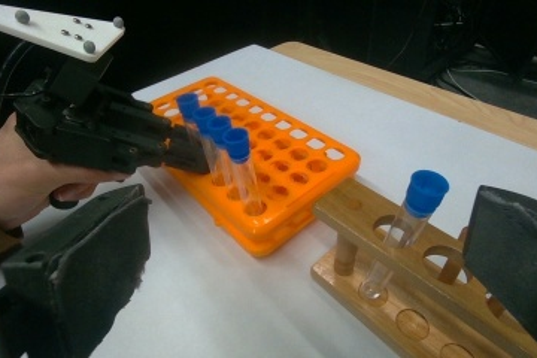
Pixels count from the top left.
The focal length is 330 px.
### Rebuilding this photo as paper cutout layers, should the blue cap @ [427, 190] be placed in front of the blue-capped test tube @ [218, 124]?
yes

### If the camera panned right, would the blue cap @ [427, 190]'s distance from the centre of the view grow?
no

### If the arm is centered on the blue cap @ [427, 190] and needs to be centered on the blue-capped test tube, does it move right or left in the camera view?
left

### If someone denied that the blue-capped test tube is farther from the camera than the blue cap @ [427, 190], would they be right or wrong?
wrong

